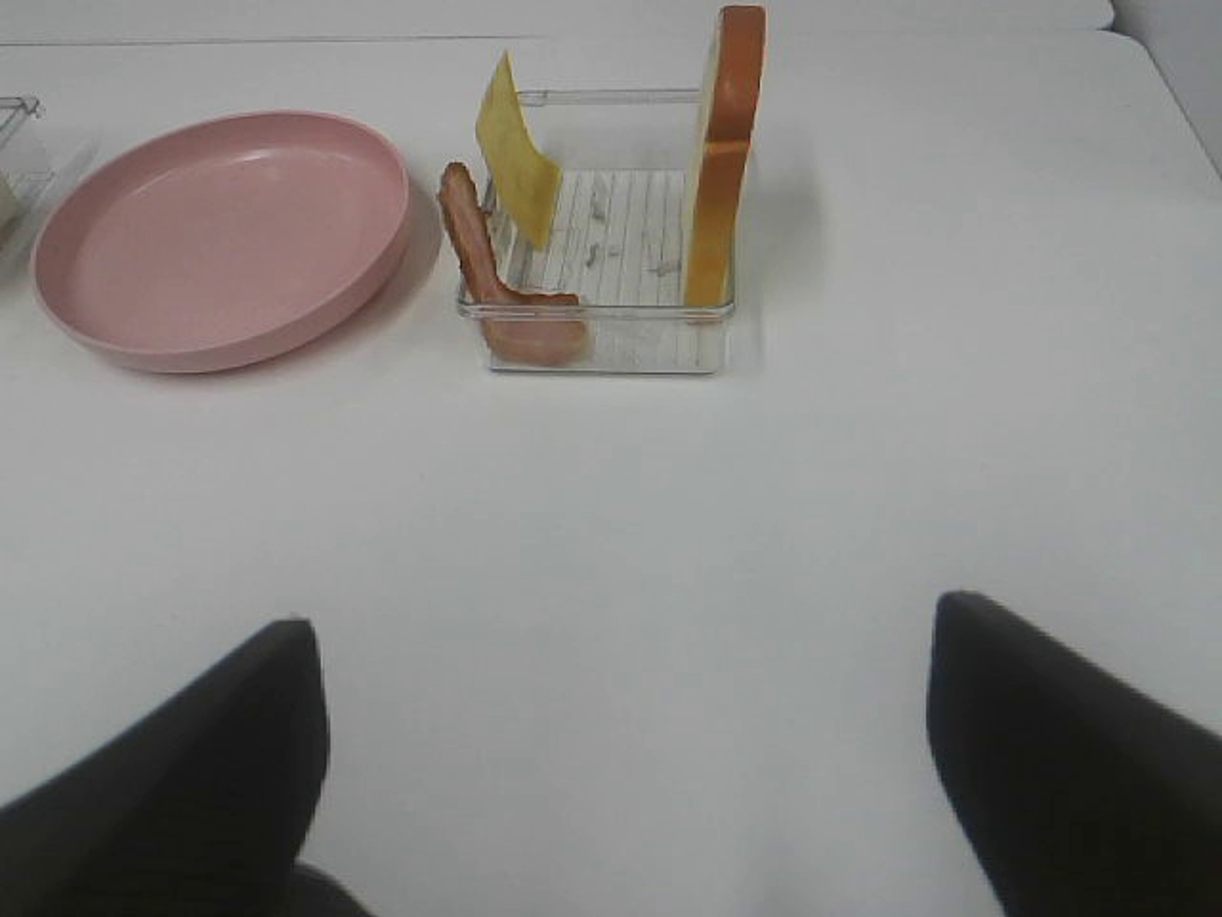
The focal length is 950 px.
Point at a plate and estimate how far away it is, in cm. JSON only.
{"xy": [235, 234], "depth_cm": 56.2}
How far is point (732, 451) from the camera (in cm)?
44.3
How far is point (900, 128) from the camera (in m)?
0.602
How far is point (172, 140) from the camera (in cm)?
59.0
